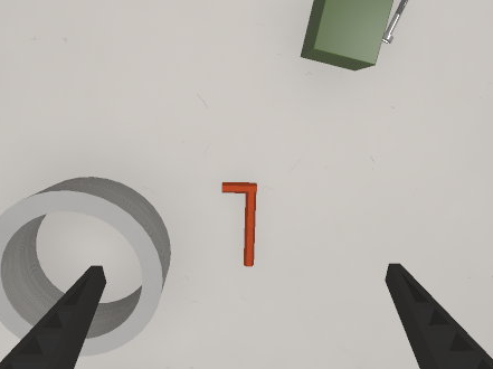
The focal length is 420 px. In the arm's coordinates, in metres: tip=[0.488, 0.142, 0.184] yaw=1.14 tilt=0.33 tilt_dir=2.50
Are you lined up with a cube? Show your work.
Cube: at (347, 24)
Where the gripper would land: (232, 205)
Gap right in the picture ≈ 0.060 m
Gap up in the picture ≈ 0.102 m
Picture right, in the arm's axes = (cos(yaw), sin(yaw)) = (cos(1.14), sin(1.14)) = (0.418, 0.909)
Picture up, in the arm's axes = (-sin(yaw), cos(yaw)) = (-0.909, 0.418)
Move = gap right × picture right + gap up × picture up = 0.060 × (0.418, 0.909) + 0.102 × (-0.909, 0.418) = (-0.068, 0.097) m
Goal = tip + move = (0.488, 0.142) + (-0.068, 0.097) = (0.420, 0.239) m
Distance to move = √((-0.068)² + 0.097²) = 0.118 m
Lined up (within 0.02 m)? 0.118 ≥ 0.02, so no
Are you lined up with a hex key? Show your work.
Hex key: at (248, 215)
Where the gripper would land: (232, 205)
Gap right in the picture ≈ 0.011 m
Gap up in the picture ≈ -0.006 m
Picture right, in the arm's axes = (cos(yaw), sin(yaw)) = (cos(1.14), sin(1.14)) = (0.418, 0.909)
Picture up, in the arm's axes = (-sin(yaw), cos(yaw)) = (-0.909, 0.418)
Move = gap right × picture right + gap up × picture up = 0.011 × (0.418, 0.909) + (-0.006) × (-0.909, 0.418) = (0.010, 0.007) m
Goal = tip + move = (0.488, 0.142) + (0.010, 0.007) = (0.498, 0.149) m
Distance to move = √(0.010² + 0.007²) = 0.012 m
Lined up (within 0.02 m)? 0.012 < 0.02, so yes
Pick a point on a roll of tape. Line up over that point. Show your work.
Roll of tape: at (32, 290)
Where the gripper would land: (232, 205)
Gap right in the picture ≈ -0.125 m
Gap up in the picture ≈ -0.046 m
Picture right, in the arm's axes = (cos(yaw), sin(yaw)) = (cos(1.14), sin(1.14)) = (0.418, 0.909)
Picture up, in the arm's axes = (-sin(yaw), cos(yaw)) = (-0.909, 0.418)
Move = gap right × picture right + gap up × picture up = -0.125 × (0.418, 0.909) + (-0.046) × (-0.909, 0.418) = (-0.010, -0.133) m
Goal = tip + move = (0.488, 0.142) + (-0.010, -0.133) = (0.478, 0.009) m
Distance to move = √((-0.010)² + (-0.133)²) = 0.133 m
Lined up before moving (within 0.02 m)? 0.133 ≥ 0.02, so no
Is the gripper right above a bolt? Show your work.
Bolt: at (398, 15)
Where the gripper would land: (232, 205)
Gap right in the picture ≈ 0.099 m
Gap up in the picture ≈ 0.113 m
Picture right, in the arm's axes = (cos(yaw), sin(yaw)) = (cos(1.14), sin(1.14)) = (0.418, 0.909)
Picture up, in the arm's axes = (-sin(yaw), cos(yaw)) = (-0.909, 0.418)
Move = gap right × picture right + gap up × picture up = 0.099 × (0.418, 0.909) + 0.113 × (-0.909, 0.418) = (-0.061, 0.137) m
Goal = tip + move = (0.488, 0.142) + (-0.061, 0.137) = (0.427, 0.279) m
Distance to move = √((-0.061)² + 0.137²) = 0.150 m
Lined up (within 0.02 m)? 0.150 ≥ 0.02, so no
